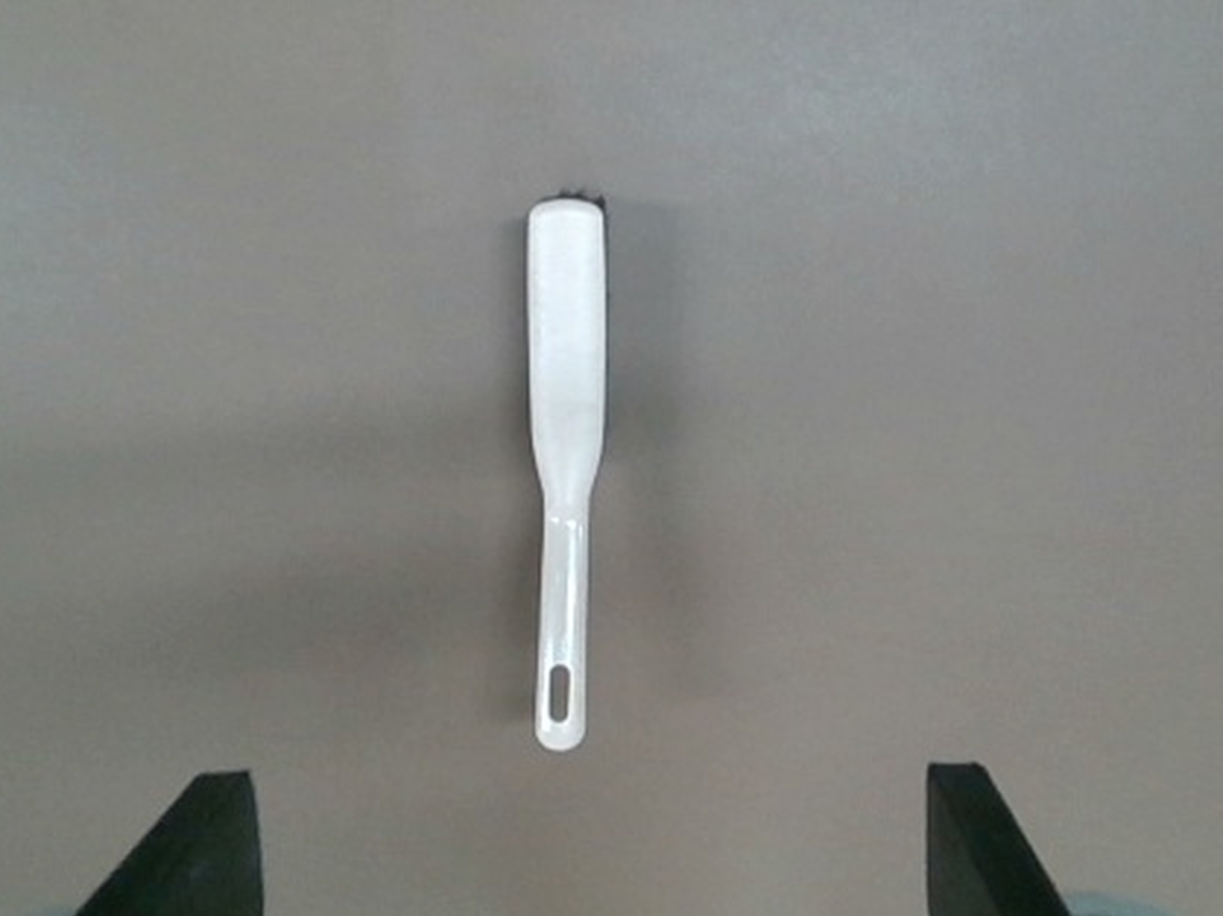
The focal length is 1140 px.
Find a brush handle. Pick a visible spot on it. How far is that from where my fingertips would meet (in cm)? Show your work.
Where the fingertips would meet: pixel (593, 785), depth ≈ 16.4 cm
Brush handle: pixel (566, 531), depth ≈ 58.0 cm
Forward = object depth − fingertip depth = 58.0 − 16.4 = 41.6 cm
Right of the fingertips ≈ -4.1 cm
Down from the fingertips ≈ 2.1 cm
Total distance = √(forward² + right² + down²) = √(41.6² + (-4.1)² + 2.1²) = 41.9 cm
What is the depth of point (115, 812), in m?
0.655
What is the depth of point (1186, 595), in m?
0.634
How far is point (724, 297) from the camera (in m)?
0.610
